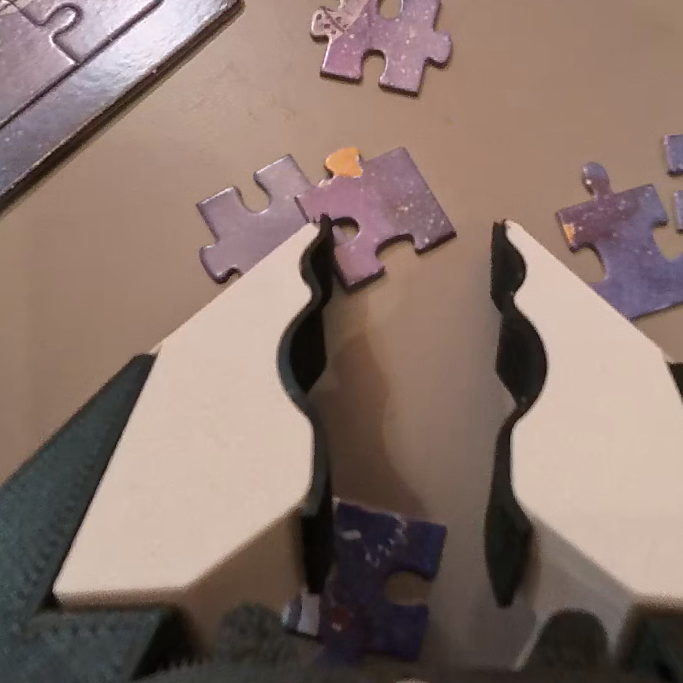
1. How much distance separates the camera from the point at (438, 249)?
15.6cm.
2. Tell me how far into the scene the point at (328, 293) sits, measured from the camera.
12.9cm.
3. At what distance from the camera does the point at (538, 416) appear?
8.2cm.
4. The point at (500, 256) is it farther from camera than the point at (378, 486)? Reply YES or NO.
NO.
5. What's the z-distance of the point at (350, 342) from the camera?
15.3cm.
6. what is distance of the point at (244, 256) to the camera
15.8cm.
